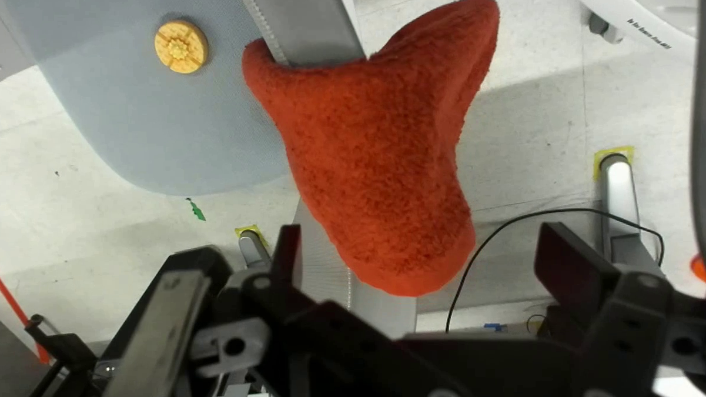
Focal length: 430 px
closer one? the surface at (23, 358) / the surface at (270, 19)
a: the surface at (270, 19) b: the surface at (23, 358)
a
Which one is farther, camera-wise: the surface at (559, 313) or the surface at (623, 227)?
a: the surface at (559, 313) b: the surface at (623, 227)
a
Now find how far the surface at (113, 249) is from the surface at (270, 19).
a: 0.87 m b: 0.46 m c: 1.64 m d: 3.08 m
c
Guess how far the surface at (23, 145) is from the lens.
a: 0.42 m b: 1.34 m c: 0.75 m d: 2.39 m
b
Estimate the distance from the camera to the surface at (113, 249).
a: 4.98 m b: 2.30 m c: 3.38 m d: 1.56 m
d
please estimate depth for the surface at (217, 131)
a: 3.15 m b: 1.48 m c: 0.69 m d: 0.32 m
c
